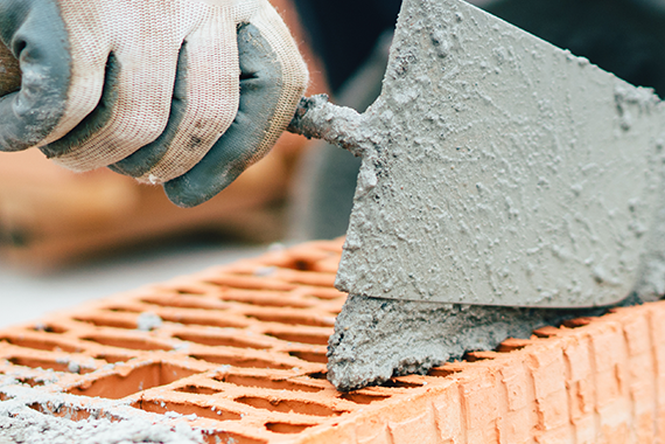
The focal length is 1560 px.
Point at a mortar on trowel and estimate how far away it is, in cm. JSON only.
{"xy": [491, 189], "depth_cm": 57.3}
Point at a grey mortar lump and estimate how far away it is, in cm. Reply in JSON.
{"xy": [68, 443], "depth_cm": 51.5}
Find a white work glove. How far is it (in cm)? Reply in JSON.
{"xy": [125, 25], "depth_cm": 51.4}
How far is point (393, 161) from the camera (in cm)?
54.6
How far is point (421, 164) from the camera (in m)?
0.553
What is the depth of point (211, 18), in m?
0.530
